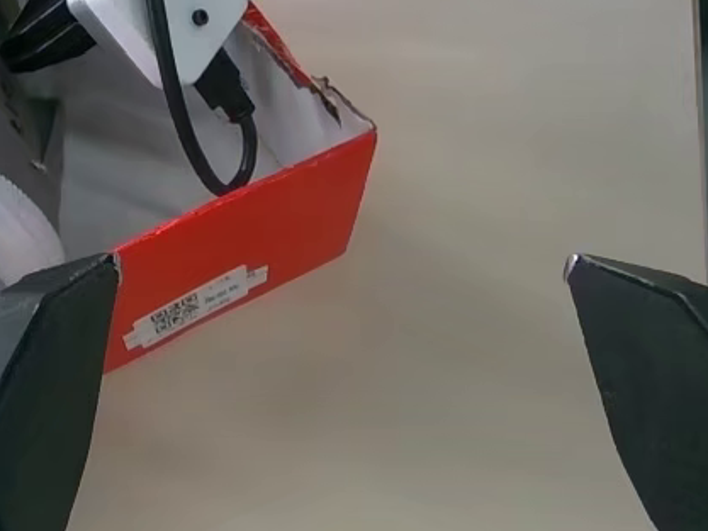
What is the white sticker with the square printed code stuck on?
The sticker is on the outer side of the red box.

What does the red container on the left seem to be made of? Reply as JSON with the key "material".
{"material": "cardboard"}

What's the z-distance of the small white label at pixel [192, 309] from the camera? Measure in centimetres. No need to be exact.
25 centimeters

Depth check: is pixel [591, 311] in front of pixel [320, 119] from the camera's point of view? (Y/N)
Y

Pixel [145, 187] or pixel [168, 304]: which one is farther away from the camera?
Pixel [145, 187]

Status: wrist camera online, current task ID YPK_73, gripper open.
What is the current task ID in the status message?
The current task ID is YPK_73.

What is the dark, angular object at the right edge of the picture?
It looks like one of the gripper's fingers.

